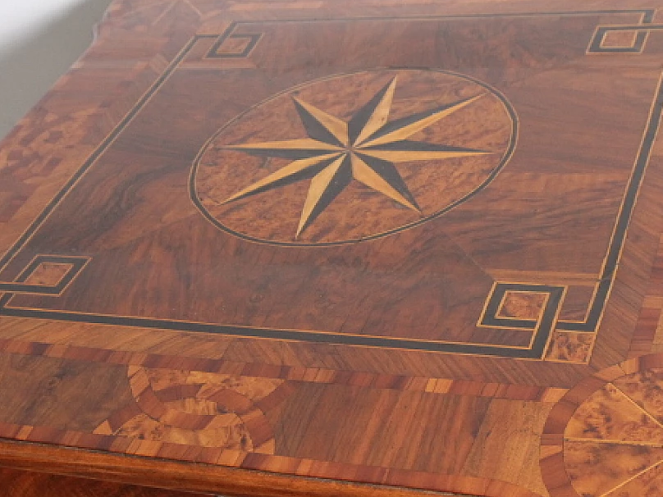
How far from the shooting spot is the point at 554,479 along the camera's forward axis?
99 centimetres

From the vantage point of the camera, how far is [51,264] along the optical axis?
141 centimetres

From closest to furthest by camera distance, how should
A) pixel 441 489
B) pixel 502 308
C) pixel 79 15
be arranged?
pixel 441 489, pixel 502 308, pixel 79 15

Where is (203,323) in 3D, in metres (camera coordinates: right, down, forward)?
(-0.14, 0.08, 1.25)

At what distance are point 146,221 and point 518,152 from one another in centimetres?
46

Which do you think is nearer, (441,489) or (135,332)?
(441,489)

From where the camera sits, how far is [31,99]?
209 cm

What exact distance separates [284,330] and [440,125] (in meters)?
0.42

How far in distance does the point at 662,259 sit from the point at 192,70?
823mm

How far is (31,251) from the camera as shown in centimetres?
144

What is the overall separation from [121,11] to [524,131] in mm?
777

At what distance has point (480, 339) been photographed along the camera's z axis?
3.79 ft

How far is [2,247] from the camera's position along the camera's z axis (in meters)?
1.45

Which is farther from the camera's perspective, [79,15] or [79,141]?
[79,15]

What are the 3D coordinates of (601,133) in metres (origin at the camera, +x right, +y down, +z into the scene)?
(0.32, -0.14, 1.42)

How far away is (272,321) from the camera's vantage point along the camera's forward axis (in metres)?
1.23

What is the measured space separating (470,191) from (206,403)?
424 mm

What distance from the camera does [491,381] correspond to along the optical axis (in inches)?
43.4

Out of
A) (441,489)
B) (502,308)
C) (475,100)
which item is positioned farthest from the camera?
(475,100)

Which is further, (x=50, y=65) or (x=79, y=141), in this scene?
(x=50, y=65)

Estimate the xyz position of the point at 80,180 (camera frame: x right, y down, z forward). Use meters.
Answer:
(-0.33, -0.09, 1.56)

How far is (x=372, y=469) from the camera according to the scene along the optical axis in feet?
3.40

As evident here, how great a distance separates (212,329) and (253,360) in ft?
0.25
